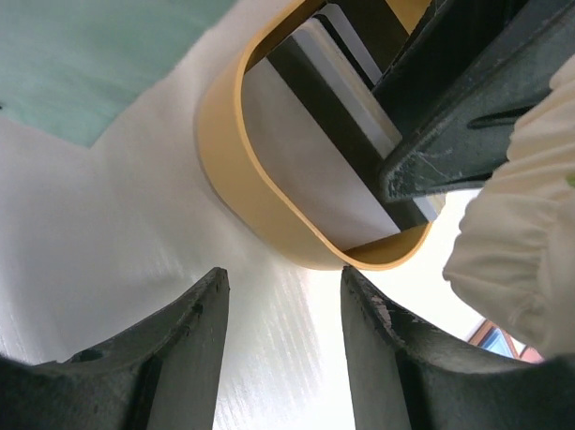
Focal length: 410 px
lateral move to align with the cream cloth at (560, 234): right 54 mm
